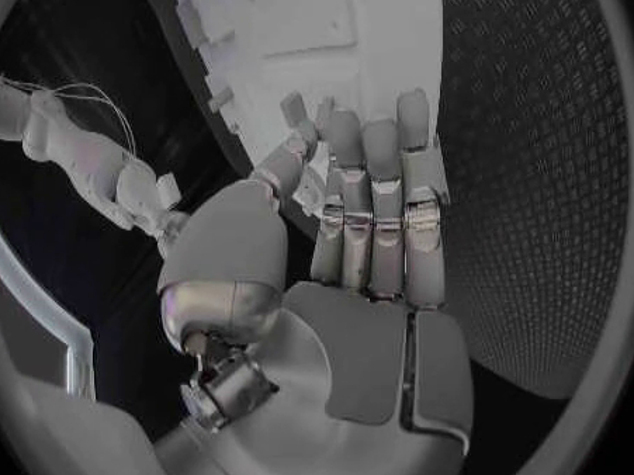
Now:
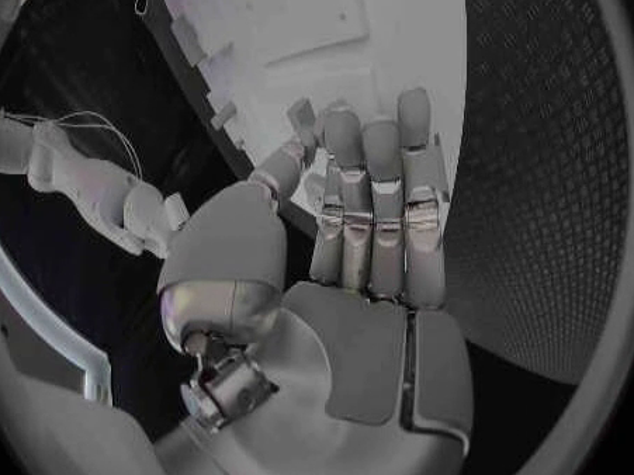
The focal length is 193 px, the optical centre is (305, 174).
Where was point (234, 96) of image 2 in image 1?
[231, 82]
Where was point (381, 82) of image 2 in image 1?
[366, 85]
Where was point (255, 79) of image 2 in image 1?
[253, 68]
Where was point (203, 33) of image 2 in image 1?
[206, 18]
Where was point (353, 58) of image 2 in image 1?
[342, 61]
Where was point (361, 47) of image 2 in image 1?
[350, 52]
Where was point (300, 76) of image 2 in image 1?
[294, 72]
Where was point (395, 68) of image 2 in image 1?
[379, 74]
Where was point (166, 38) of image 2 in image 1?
[169, 17]
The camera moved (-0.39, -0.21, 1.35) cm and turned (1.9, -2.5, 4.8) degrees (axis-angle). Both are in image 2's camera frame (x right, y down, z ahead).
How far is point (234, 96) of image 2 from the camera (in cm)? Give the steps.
Match in image 1: (231, 82)
Lens distortion: too large to triangulate
Depth by eye ~ 23.8 cm
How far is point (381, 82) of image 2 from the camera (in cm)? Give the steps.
Match in image 1: (366, 85)
Lens distortion: too large to triangulate
Depth by eye ~ 10.5 cm
